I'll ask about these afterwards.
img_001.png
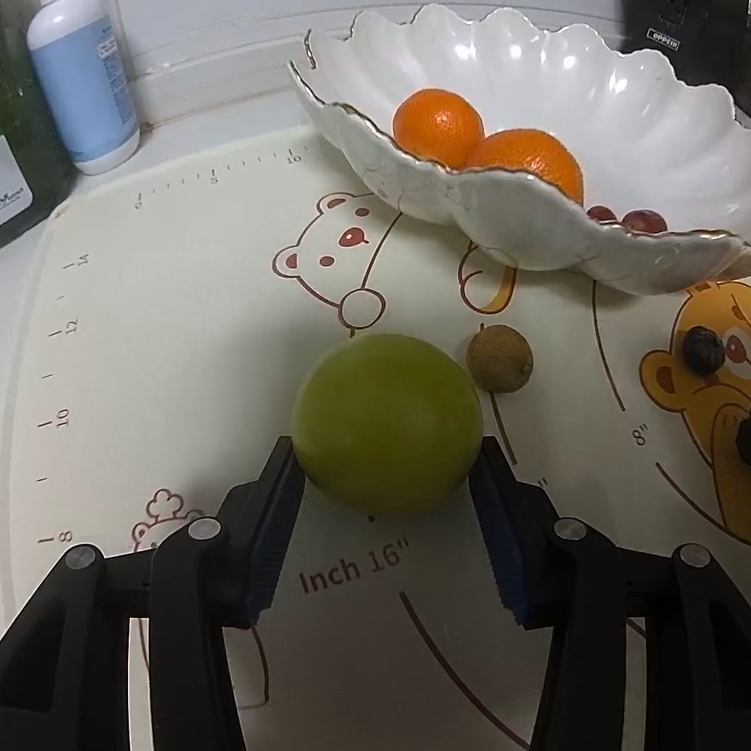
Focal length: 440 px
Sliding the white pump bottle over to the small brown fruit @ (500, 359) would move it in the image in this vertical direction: down.
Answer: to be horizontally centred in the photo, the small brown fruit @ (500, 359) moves left.
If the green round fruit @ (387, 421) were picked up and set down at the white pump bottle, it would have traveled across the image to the left.
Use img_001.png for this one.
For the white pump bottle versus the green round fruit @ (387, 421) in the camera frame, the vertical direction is up.
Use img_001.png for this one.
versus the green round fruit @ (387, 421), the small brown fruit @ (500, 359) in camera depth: farther
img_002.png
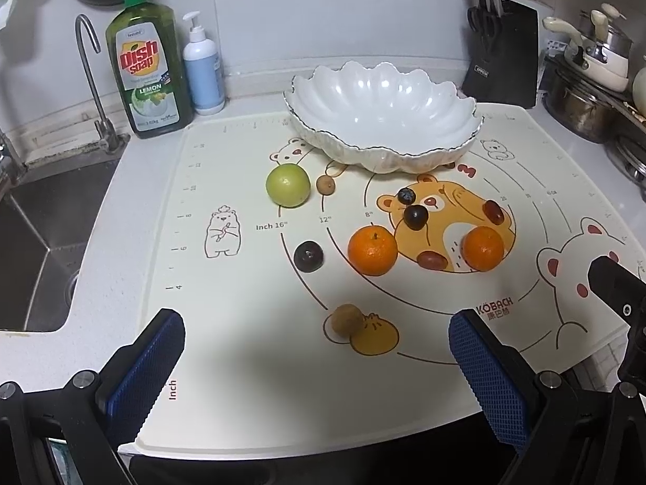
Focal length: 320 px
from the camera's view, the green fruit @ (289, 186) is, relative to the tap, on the right.
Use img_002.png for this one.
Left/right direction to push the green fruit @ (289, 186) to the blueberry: right.
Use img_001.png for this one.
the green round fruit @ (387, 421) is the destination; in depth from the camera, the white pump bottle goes closer
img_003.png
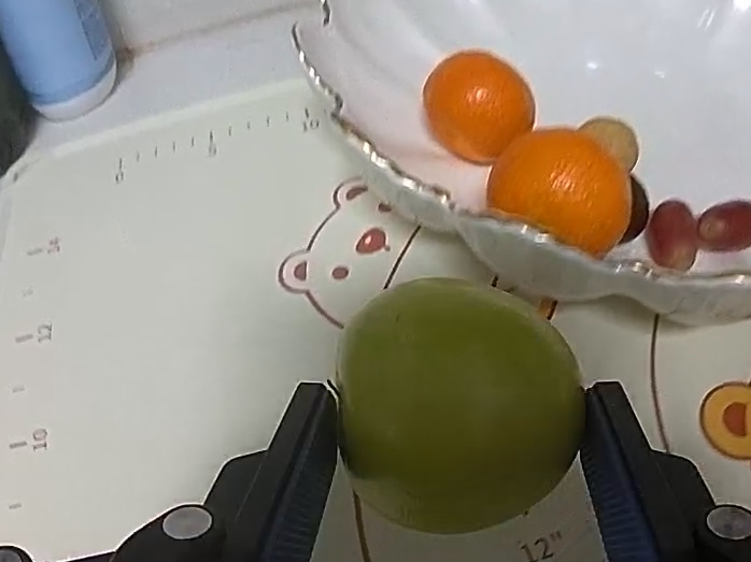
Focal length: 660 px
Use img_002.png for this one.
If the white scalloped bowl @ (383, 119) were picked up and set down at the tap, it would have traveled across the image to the left.
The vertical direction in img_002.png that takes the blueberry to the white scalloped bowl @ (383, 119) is up.
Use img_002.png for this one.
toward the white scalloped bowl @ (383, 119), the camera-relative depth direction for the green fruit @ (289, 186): farther
